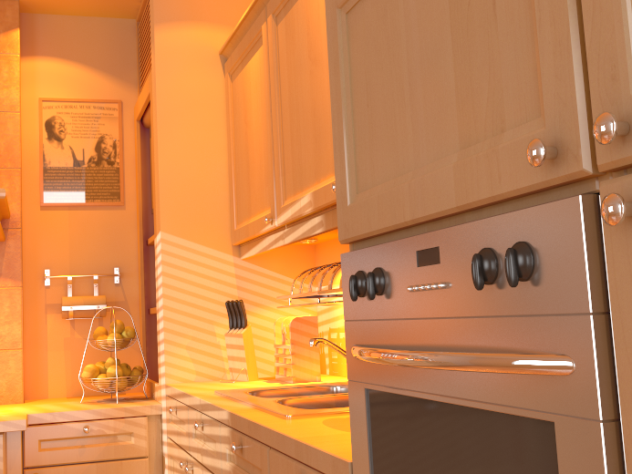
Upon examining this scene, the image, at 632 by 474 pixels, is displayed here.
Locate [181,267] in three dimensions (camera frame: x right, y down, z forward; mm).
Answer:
(-497, 113, 2978)

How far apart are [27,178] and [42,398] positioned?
96 cm

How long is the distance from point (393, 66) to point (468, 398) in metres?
0.45

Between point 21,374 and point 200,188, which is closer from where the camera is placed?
point 200,188

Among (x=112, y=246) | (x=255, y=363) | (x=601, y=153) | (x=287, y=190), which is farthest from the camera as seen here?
(x=112, y=246)

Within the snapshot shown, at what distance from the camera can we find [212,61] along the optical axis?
3104 mm

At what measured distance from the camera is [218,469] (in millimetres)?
2088

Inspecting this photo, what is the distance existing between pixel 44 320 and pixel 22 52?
47.4 inches

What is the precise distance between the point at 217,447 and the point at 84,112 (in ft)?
6.69

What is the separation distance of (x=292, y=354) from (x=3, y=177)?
152 centimetres

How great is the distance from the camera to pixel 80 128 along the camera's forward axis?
359 centimetres

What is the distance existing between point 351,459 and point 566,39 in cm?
74

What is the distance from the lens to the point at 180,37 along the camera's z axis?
307 centimetres

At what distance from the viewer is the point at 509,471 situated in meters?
0.83

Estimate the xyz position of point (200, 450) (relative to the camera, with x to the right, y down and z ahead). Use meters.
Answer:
(-0.33, 0.61, 2.31)

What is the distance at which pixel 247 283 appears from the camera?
10.0ft

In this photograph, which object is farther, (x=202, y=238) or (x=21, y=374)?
(x=21, y=374)

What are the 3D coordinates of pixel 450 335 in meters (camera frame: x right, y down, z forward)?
(0.15, 0.11, 0.93)

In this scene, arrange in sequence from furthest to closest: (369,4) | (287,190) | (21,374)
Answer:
(21,374) > (287,190) > (369,4)

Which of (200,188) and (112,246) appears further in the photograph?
(112,246)

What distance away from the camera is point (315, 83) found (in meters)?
2.16

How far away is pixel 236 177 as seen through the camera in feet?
9.84

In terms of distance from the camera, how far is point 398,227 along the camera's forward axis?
3.46ft
